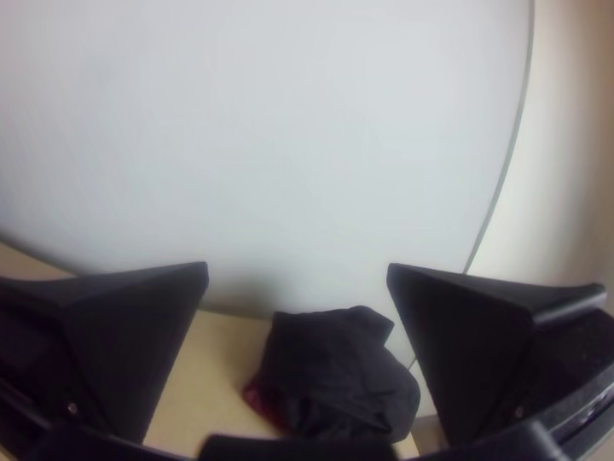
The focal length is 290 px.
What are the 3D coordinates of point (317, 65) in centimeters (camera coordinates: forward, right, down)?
(48.1, 2.1, -30.4)

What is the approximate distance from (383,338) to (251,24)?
0.588 m

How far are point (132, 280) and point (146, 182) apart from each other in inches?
22.44

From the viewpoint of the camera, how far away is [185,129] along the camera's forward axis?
50.6 cm

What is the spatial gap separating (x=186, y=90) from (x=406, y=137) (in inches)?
17.75

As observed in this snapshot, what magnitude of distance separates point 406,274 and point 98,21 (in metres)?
0.693

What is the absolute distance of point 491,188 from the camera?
63.8cm

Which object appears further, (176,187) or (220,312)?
(220,312)

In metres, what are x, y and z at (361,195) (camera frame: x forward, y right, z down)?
(0.607, 0.114, -0.071)

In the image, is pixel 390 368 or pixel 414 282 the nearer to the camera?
pixel 414 282

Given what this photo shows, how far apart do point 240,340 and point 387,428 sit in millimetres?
307

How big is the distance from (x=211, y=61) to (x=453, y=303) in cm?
55.0

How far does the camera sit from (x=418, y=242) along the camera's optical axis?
67.7cm

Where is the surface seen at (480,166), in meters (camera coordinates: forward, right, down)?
(0.608, 0.422, -0.144)

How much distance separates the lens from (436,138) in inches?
22.36

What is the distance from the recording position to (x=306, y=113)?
0.521 m

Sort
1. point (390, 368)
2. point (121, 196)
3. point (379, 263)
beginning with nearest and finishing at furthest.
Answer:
point (390, 368), point (121, 196), point (379, 263)

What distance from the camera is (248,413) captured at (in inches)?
14.67

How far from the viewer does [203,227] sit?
0.601m

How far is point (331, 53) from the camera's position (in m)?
0.473

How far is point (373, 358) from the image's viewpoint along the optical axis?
0.388 m

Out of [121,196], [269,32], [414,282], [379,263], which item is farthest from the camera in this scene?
[379,263]

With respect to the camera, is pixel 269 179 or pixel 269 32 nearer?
pixel 269 32
